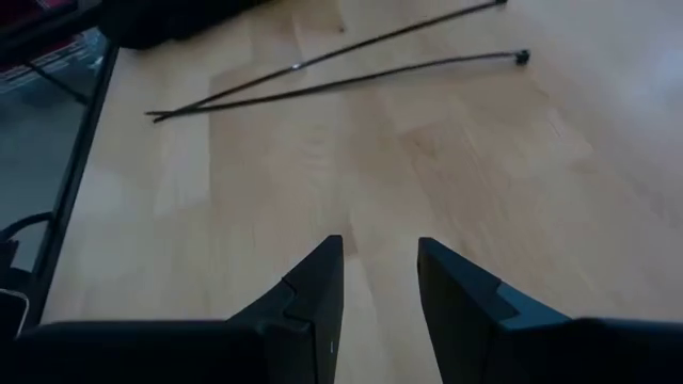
left or right the black strip @ (50, 246): left
